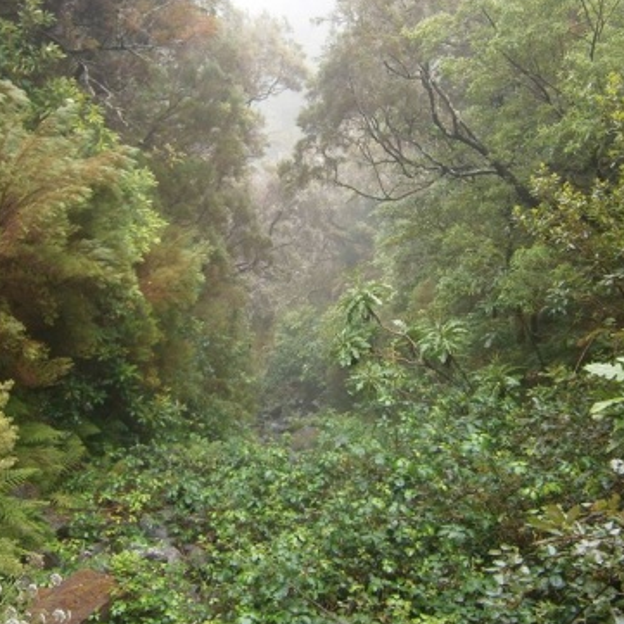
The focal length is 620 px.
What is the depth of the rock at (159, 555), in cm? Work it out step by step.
Opposite edges: (142, 551), (181, 556)
Real span ≈ 31.6 cm
Span in pixels = √((181 - 142)² + (556 - 551)²) = 39 px
Depth = focal length × real span / span in pixels = 620 × 31.6 / 39 = 502.4 cm
